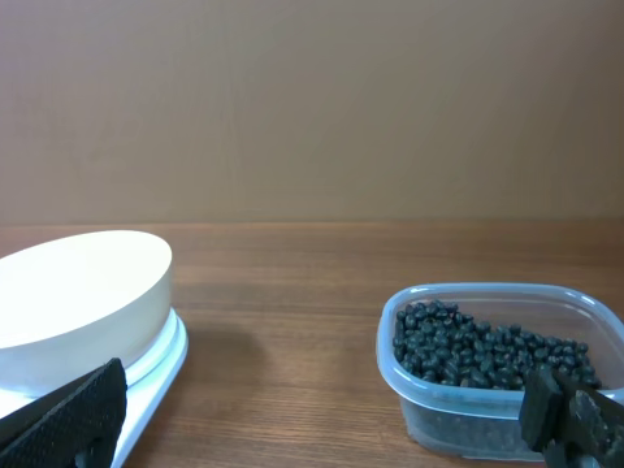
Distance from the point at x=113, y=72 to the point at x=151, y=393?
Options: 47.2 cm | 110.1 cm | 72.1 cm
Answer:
47.2 cm
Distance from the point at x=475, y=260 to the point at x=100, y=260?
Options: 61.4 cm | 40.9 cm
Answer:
40.9 cm
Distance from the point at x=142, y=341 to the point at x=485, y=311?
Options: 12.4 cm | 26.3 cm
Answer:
26.3 cm
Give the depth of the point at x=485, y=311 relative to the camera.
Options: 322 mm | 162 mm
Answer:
322 mm
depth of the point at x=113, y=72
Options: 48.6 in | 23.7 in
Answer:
23.7 in
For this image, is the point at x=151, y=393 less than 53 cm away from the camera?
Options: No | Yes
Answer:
Yes
